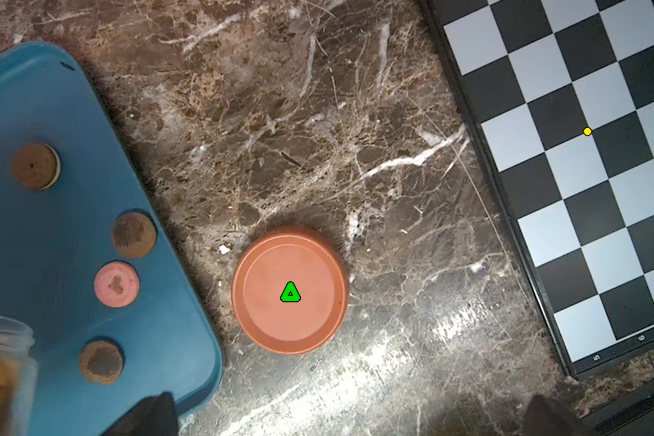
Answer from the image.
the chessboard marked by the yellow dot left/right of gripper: right
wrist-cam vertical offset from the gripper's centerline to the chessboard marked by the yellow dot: up by 1.5 centimeters
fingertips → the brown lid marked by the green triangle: 17.3 centimeters
